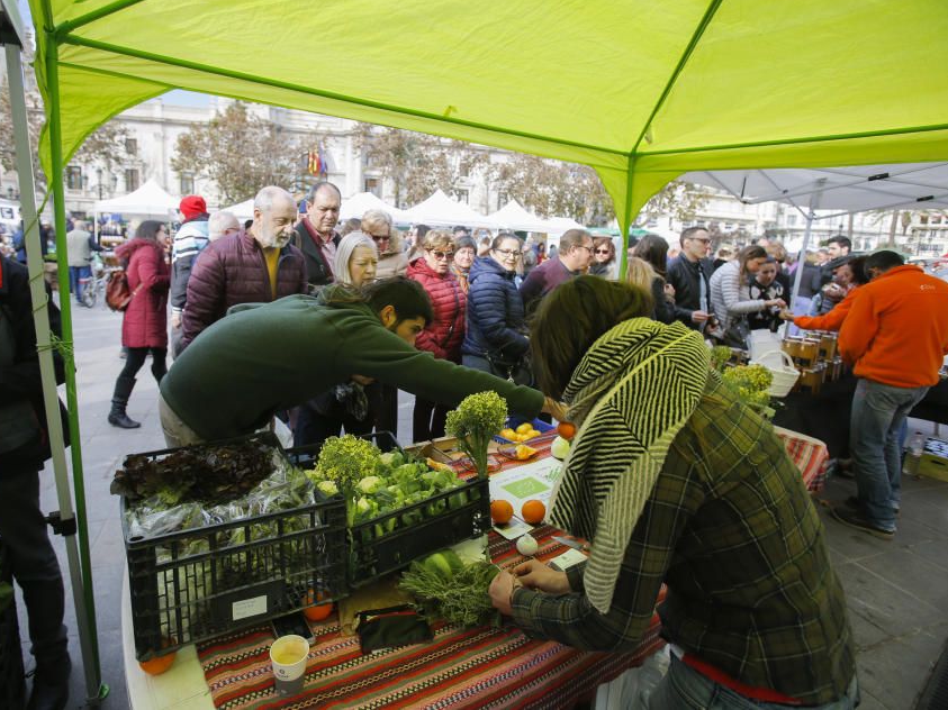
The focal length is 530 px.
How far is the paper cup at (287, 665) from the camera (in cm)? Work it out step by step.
Opposite edges: (289, 635), (289, 696)
Actual size ≈ 13.6 cm
Size in pixels = 696 - 635 = 61 px
Depth = focal length * actual size / size in pixels = 530 * 13.6 / 61 = 118.2 cm
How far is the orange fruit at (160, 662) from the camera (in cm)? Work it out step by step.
Opposite edges: (138, 664), (177, 655)
Actual size ≈ 9.0 cm
Size in pixels = sqrt((177 - 138)^2 + (664 - 655)^2) = 40 px
Depth = focal length * actual size / size in pixels = 530 * 9.0 / 40 = 119.2 cm
